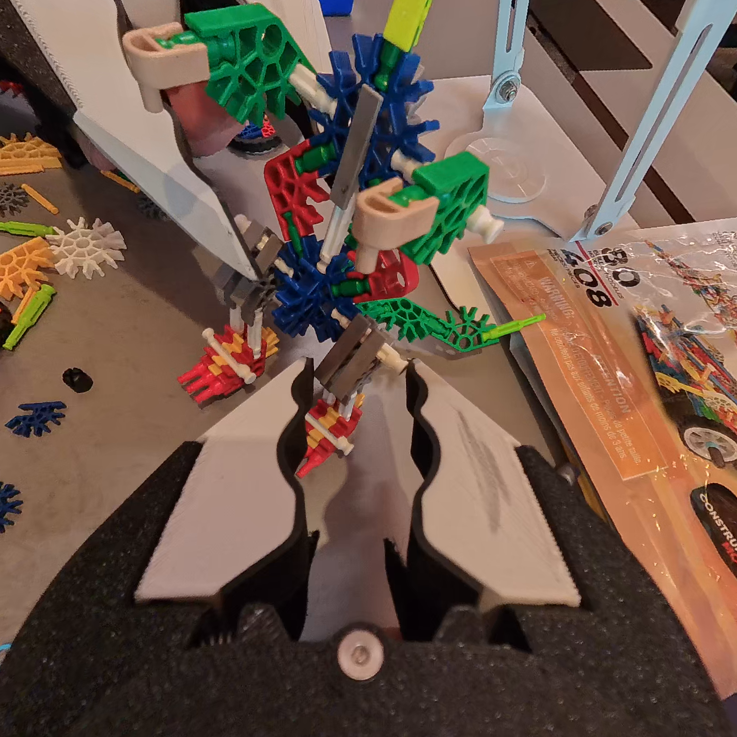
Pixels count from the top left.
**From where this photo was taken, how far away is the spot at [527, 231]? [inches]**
10.9 inches.

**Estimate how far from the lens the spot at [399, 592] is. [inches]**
6.4 inches.

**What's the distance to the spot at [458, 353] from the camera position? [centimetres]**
22.6 centimetres.

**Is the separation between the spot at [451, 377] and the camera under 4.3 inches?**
No.

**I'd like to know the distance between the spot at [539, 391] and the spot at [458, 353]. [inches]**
1.9 inches.

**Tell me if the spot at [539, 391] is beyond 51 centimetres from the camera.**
No.

